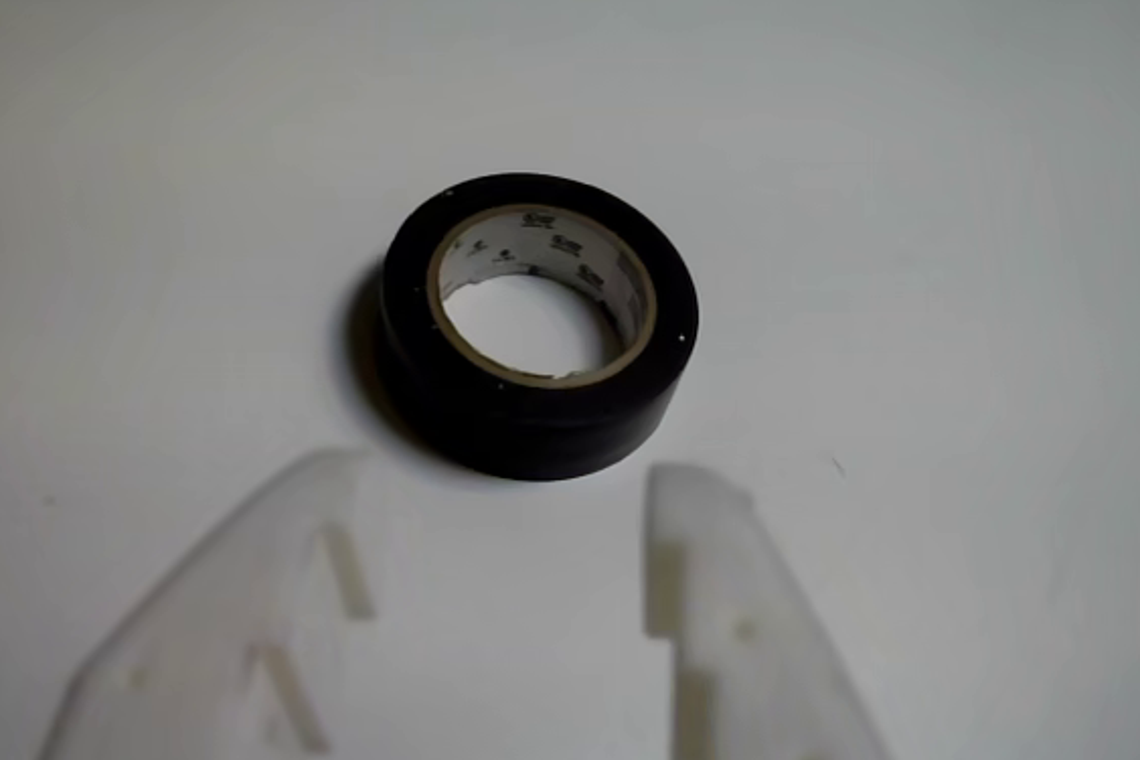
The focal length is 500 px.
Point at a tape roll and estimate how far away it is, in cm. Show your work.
Position in the image: (531, 400)
Opposite edges: (386, 258), (671, 393)
Size in pixels = √((671 - 386)² + (393 - 258)²) = 315 px
Real size ≈ 14.7 cm
Depth = focal length × real size / size in pixels = 500 × 14.7 / 315 = 23.3 cm
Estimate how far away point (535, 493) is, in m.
0.245
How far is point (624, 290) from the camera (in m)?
0.257
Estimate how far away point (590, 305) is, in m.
0.281
